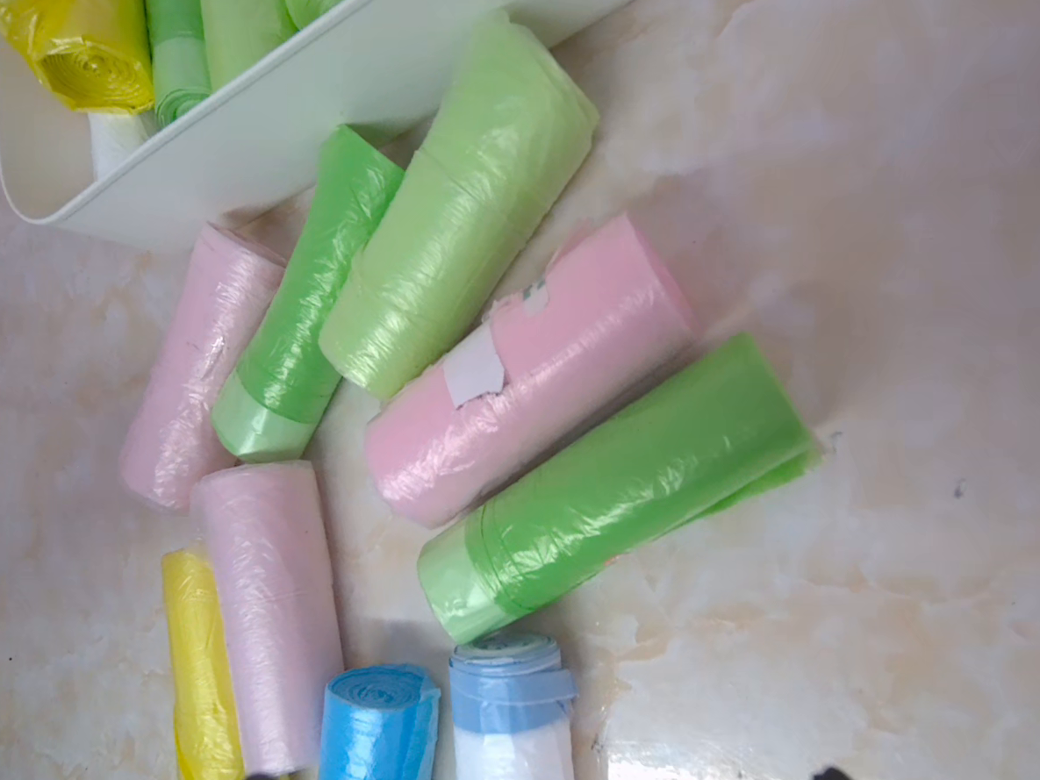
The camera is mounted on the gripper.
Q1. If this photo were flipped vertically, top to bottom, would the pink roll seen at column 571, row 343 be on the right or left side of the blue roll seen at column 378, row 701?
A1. Right.

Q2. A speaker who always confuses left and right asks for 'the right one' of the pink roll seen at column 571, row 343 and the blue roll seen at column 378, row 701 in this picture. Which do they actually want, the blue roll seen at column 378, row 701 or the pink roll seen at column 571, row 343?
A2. The blue roll.

